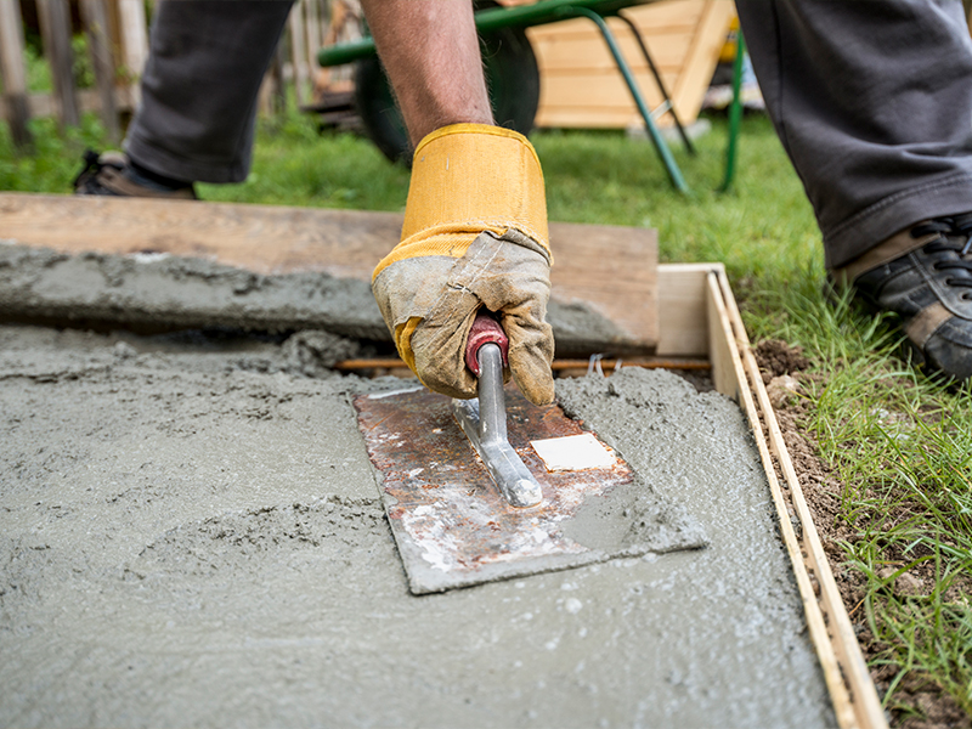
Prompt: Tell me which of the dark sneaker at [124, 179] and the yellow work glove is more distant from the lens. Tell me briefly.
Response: Looks like the dark sneaker.

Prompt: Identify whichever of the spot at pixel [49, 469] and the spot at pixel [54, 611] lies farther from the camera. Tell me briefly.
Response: It would be the spot at pixel [49, 469].

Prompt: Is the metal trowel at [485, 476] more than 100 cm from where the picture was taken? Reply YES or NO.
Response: NO.

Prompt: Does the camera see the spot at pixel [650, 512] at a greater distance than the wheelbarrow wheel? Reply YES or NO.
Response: NO.

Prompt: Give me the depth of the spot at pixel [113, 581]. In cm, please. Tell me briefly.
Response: Roughly 61.0 cm.

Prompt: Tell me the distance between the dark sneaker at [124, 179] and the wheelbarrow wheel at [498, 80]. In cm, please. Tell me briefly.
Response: That's roughly 64.3 cm.

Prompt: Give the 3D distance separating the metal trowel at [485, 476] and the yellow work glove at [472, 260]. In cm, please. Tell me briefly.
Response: Looks like 15.8 cm.

